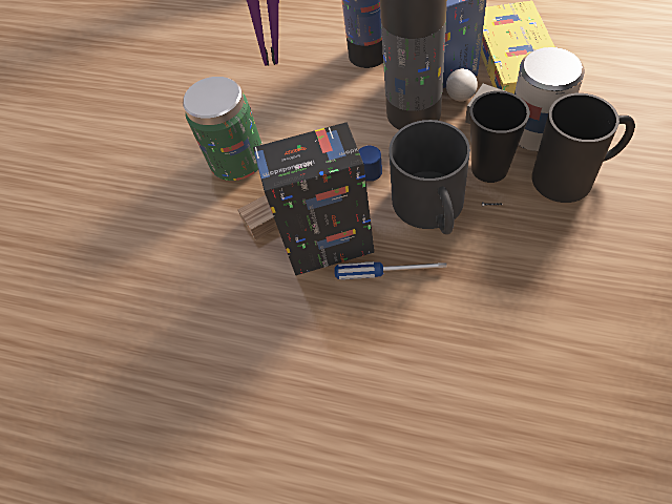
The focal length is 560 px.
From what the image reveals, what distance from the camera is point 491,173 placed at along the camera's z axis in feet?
2.21

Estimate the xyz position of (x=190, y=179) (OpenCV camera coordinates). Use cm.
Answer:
(-19.2, -9.7, 75.2)

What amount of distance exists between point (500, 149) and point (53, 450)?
22.49 inches

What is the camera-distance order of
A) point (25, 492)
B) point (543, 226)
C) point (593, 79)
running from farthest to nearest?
point (593, 79) → point (543, 226) → point (25, 492)

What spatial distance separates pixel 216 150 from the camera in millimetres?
686

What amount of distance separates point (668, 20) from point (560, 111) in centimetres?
36.3

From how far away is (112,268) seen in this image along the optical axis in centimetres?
69.0

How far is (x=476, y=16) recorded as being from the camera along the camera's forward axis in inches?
27.79

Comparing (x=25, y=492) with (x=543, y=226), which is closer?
(x=25, y=492)

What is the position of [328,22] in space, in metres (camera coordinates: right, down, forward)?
(-0.012, -0.369, 0.897)

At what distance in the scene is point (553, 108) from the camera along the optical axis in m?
0.61

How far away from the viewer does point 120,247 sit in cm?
70.5

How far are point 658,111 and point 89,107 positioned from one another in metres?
0.81

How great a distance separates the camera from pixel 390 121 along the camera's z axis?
0.76 meters

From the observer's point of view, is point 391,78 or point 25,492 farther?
point 391,78

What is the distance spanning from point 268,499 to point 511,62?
621 millimetres

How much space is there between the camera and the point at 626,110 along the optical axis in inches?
28.59
